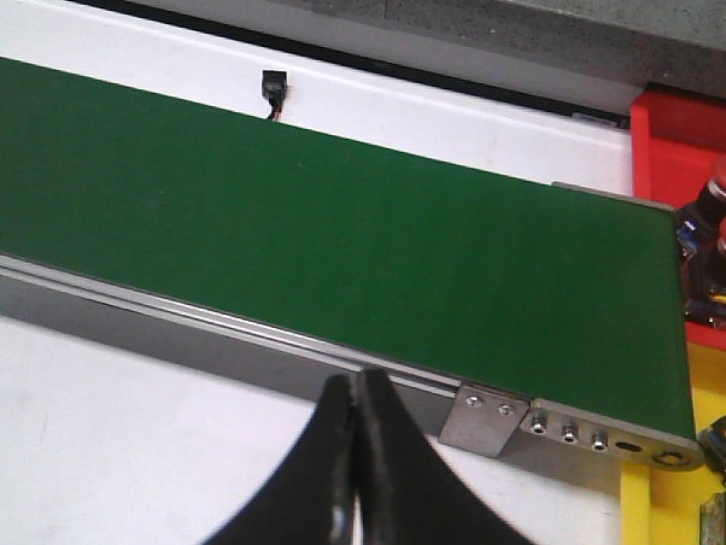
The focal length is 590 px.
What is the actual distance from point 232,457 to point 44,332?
0.14 metres

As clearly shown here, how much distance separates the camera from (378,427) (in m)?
0.09

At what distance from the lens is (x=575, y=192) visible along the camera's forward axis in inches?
14.56

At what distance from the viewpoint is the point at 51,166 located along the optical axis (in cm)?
35.0

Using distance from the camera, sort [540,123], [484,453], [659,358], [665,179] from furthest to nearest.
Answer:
[540,123] > [665,179] > [484,453] > [659,358]

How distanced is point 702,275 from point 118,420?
36.0cm

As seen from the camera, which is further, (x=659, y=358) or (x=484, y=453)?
(x=484, y=453)

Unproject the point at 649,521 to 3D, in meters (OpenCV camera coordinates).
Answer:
(0.137, 0.119, 0.292)

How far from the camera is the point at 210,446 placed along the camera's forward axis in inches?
12.94

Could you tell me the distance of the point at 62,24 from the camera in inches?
21.85

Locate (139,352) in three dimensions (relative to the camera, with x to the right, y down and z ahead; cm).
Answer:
(-13.4, 4.8, 35.7)

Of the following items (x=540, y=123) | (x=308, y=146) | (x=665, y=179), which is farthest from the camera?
(x=540, y=123)

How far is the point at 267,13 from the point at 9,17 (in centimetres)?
24.8

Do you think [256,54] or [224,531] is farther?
[256,54]

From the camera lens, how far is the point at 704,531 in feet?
1.03

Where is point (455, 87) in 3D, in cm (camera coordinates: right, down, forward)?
(8.4, -16.9, 54.0)

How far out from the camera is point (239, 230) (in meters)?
0.33

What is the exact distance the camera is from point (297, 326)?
297mm

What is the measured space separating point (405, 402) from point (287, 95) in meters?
0.31

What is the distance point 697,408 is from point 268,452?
25.5 cm

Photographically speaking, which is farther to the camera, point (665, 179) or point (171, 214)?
point (665, 179)

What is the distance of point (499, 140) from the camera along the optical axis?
501 millimetres

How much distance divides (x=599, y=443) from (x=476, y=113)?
1.056ft
